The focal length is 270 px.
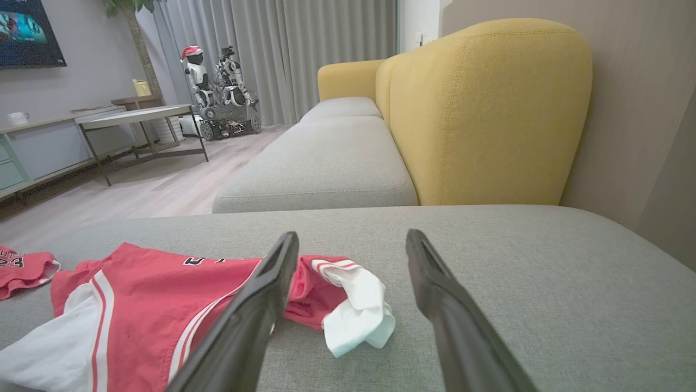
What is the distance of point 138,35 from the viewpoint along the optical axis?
8.907ft

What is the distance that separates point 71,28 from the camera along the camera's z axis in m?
2.184

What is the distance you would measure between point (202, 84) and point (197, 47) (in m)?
0.425

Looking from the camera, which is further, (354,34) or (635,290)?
(354,34)

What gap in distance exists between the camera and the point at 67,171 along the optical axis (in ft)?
6.247

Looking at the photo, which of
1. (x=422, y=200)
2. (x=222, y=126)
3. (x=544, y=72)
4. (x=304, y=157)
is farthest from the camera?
(x=222, y=126)

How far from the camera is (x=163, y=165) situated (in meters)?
2.328

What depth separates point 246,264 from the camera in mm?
290

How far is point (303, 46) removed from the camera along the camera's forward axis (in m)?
3.290

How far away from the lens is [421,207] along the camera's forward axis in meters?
0.506

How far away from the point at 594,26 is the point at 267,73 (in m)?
3.648

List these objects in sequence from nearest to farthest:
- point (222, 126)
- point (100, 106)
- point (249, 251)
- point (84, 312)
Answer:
1. point (84, 312)
2. point (249, 251)
3. point (100, 106)
4. point (222, 126)

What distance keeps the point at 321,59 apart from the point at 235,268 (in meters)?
3.691

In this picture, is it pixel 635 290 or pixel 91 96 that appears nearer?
pixel 635 290

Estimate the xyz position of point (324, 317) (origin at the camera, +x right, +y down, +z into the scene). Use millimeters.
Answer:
(-20, 83, 226)

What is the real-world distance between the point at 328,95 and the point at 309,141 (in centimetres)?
203.7

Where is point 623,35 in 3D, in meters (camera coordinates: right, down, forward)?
(0.491, -0.327, 0.442)

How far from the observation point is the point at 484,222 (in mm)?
421

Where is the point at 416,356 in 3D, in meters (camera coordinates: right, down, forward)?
(0.059, 0.120, 0.231)

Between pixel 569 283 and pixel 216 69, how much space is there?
3870 mm

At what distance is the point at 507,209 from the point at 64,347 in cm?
61.5

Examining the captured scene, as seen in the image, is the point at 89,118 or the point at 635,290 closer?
the point at 635,290

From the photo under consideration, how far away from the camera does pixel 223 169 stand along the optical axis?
2.050 meters
